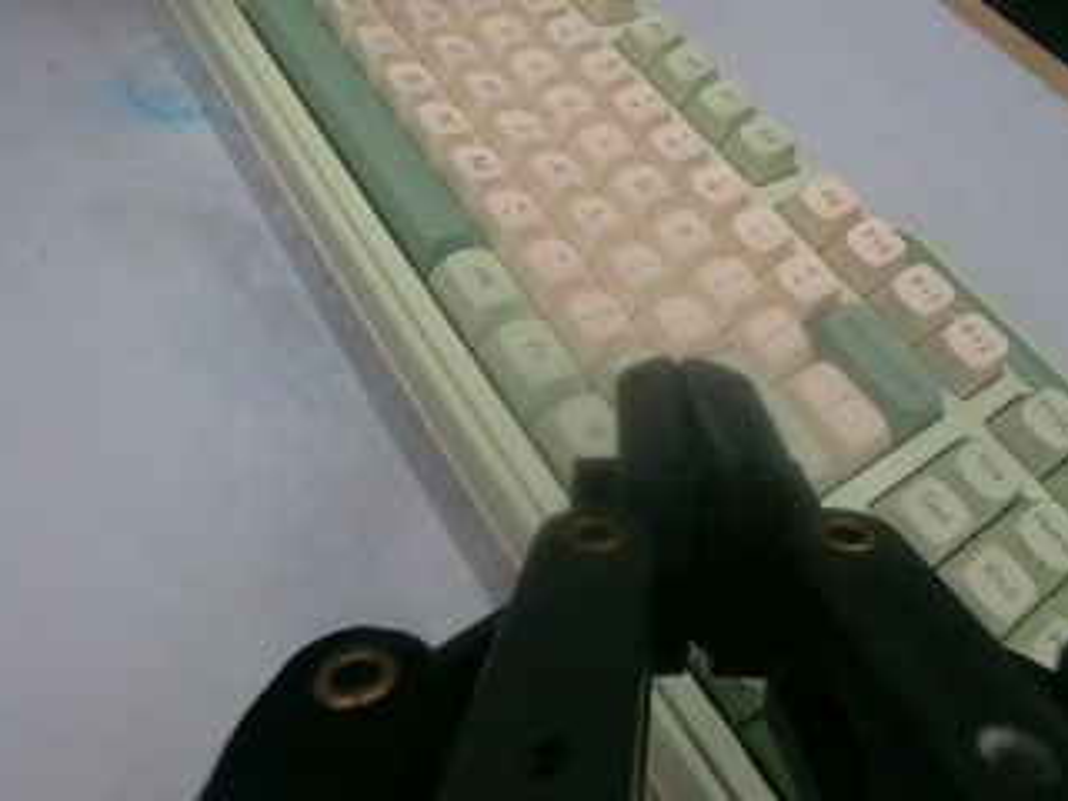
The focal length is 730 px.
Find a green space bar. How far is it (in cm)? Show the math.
Pixel: (398, 178)
Opposite edges: (331, 145), (386, 108)
Apparent size = sqrt((386 - 331)^2 + (145 - 108)^2) = 66 px
Real size: about 1.8 cm
Distance = focal length * real size / apparent size = 730 * 1.8 / 66 = 19.9 cm
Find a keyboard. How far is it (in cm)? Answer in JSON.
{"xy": [579, 221], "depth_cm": 18.6}
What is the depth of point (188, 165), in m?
0.203
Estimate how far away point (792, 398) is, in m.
0.171
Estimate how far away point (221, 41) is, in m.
0.208
